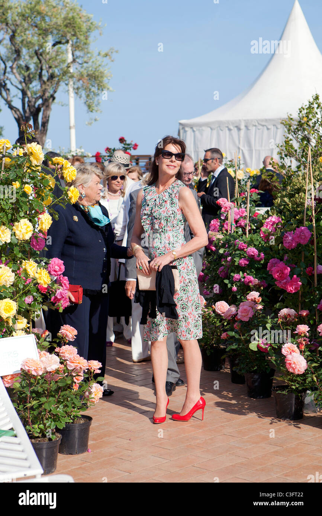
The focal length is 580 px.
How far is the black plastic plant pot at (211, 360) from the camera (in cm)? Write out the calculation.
Endpoints: (202, 359), (225, 359)
True size ≈ 22.9 cm
Apparent size = 225 - 202 = 23 px
Distance = focal length · true size / apparent size = 580 · 22.9 / 23 = 577.5 cm
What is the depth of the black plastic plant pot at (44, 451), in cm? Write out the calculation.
Endpoints: (45, 438), (45, 475)
True size ≈ 21.6 cm
Apparent size = 475 - 438 = 37 px
Distance = focal length · true size / apparent size = 580 · 21.6 / 37 = 338.6 cm
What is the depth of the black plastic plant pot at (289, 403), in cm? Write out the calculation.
Endpoints: (273, 396), (305, 396)
True size ≈ 23.6 cm
Apparent size = 305 - 273 = 32 px
Distance = focal length · true size / apparent size = 580 · 23.6 / 32 = 427.8 cm
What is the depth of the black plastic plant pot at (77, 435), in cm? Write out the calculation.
Endpoints: (81, 415), (81, 454)
True size ≈ 25.0 cm
Apparent size = 454 - 415 = 39 px
Distance = focal length · true size / apparent size = 580 · 25.0 / 39 = 371.8 cm
